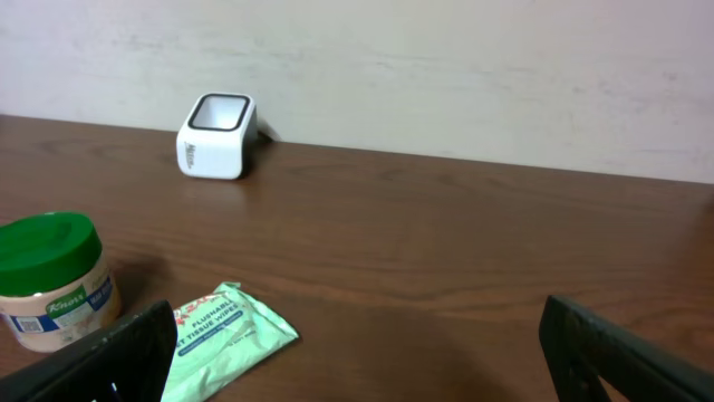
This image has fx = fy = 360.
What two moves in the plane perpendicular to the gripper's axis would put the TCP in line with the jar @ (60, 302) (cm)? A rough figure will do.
left: 19, then down: 9
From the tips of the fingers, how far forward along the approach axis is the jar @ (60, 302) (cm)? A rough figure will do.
11
